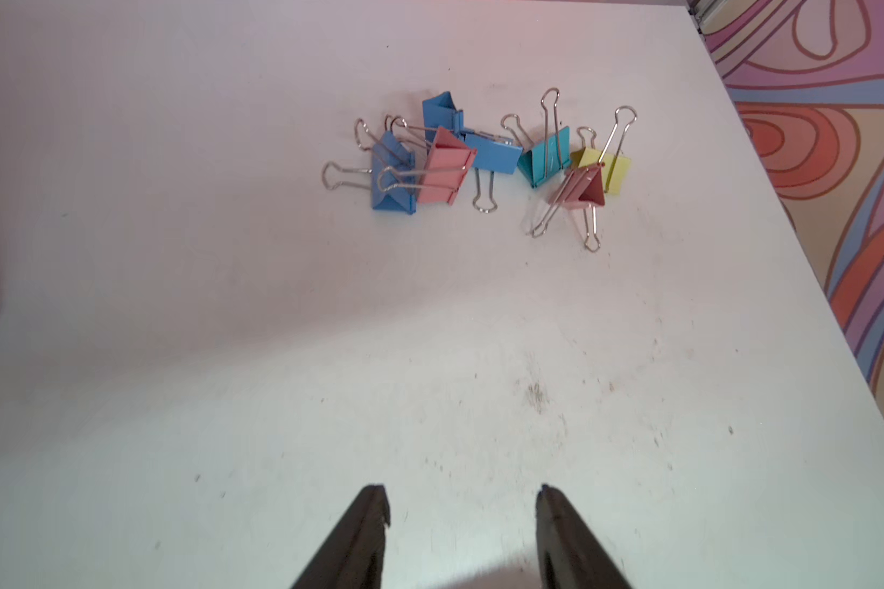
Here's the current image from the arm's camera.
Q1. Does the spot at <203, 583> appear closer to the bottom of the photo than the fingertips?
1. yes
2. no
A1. 1.

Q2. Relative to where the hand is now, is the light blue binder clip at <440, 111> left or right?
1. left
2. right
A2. 1.

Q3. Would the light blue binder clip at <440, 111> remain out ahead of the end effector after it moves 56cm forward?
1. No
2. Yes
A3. 1.

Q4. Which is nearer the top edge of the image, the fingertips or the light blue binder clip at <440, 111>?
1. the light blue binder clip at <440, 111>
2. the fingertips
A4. 1.

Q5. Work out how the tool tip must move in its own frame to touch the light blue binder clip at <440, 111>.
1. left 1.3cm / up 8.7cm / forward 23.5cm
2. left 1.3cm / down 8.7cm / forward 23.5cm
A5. 1.

